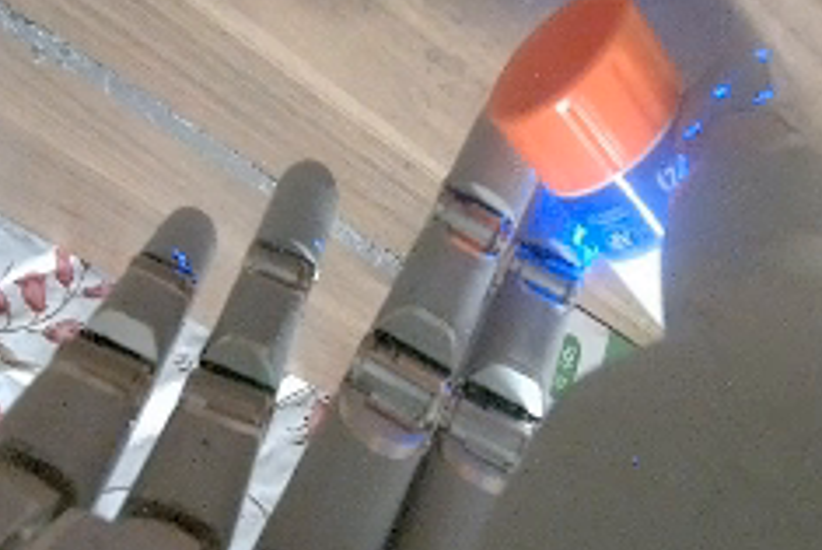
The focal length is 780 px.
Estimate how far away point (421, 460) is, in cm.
12.2
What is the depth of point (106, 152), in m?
0.334
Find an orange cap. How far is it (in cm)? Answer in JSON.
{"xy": [585, 99], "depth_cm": 11.4}
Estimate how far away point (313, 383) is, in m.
0.581
